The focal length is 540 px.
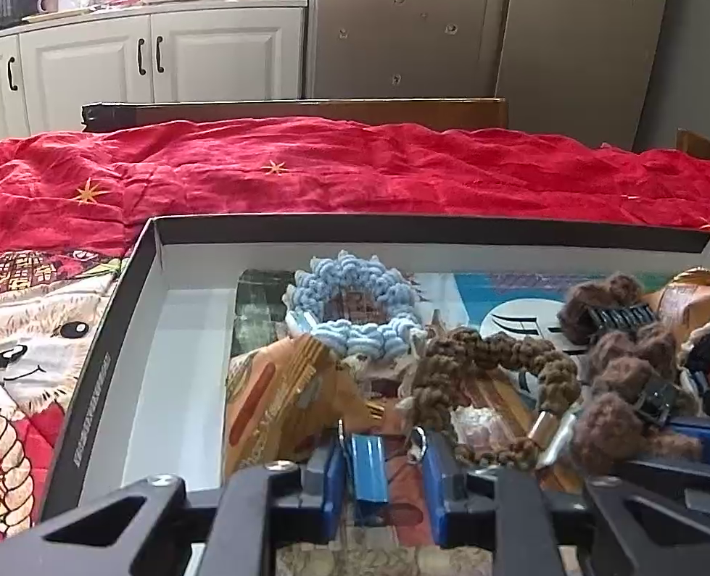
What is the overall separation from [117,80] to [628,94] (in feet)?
4.895

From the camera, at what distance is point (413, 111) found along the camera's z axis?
0.550 m

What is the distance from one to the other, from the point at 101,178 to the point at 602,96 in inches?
52.44

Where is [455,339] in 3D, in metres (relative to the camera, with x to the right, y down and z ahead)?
(0.038, 0.020, 0.205)

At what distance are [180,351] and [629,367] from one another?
179 millimetres

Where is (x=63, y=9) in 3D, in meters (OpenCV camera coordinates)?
(-0.944, -0.903, 1.381)

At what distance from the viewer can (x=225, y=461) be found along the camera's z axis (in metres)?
0.167

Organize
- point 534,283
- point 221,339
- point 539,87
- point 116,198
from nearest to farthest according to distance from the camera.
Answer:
point 221,339
point 534,283
point 116,198
point 539,87

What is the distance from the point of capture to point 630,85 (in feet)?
4.177

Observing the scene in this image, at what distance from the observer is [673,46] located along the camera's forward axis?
1216 mm

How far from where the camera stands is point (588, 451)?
156 mm

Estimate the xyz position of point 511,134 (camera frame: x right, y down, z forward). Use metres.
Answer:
(0.143, -0.144, 0.471)

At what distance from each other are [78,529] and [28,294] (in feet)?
0.725

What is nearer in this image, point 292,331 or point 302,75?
point 292,331

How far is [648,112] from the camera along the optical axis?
1.361 meters

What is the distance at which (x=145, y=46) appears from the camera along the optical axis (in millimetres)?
1422

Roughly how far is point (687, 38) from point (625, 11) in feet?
0.664

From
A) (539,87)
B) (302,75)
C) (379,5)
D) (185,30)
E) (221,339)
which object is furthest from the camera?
(302,75)

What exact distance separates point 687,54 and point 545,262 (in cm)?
135.5

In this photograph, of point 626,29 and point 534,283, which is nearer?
point 534,283

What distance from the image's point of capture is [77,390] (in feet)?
0.493

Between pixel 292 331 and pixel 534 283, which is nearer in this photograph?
pixel 292 331

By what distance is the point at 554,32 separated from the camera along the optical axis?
1.179 meters
